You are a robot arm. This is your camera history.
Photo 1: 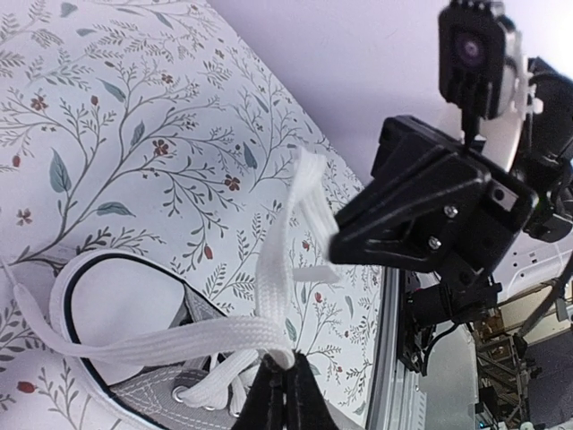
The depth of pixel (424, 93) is 17.7 inches.
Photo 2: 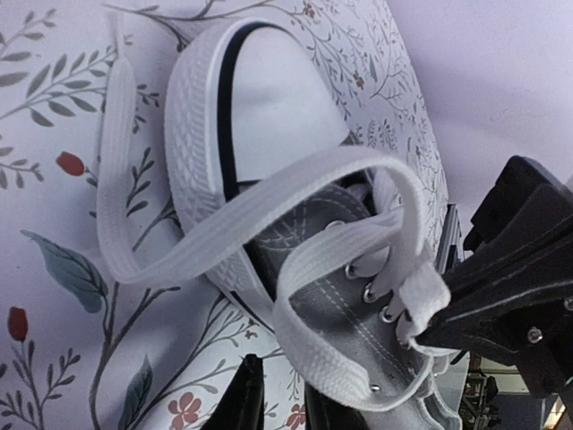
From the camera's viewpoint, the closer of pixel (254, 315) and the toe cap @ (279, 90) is the toe cap @ (279, 90).
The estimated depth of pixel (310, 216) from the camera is 3.5 inches.
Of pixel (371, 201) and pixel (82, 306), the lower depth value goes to pixel (82, 306).
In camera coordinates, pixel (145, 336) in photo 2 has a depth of 3.5 inches.
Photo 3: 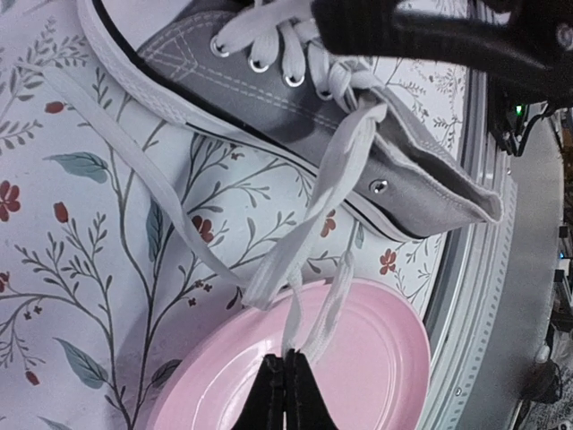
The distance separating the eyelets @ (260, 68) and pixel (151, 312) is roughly 4.6 inches.
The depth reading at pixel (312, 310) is 5.6 inches.
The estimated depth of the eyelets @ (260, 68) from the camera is 4.3 inches.
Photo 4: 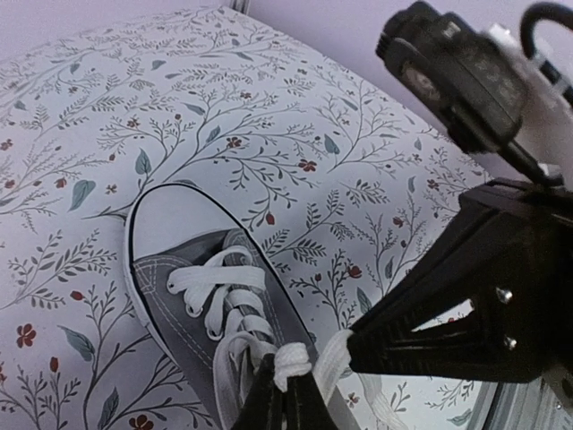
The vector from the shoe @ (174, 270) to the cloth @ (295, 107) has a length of 10.7 inches.
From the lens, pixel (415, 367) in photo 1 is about 14.9 inches away.
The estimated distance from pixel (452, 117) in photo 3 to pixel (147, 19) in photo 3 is 10.9 inches.
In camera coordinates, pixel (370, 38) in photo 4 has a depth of 18.0 inches.
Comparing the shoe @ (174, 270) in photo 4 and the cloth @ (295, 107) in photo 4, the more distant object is the cloth.
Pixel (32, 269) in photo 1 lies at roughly 4.9 inches from the camera.
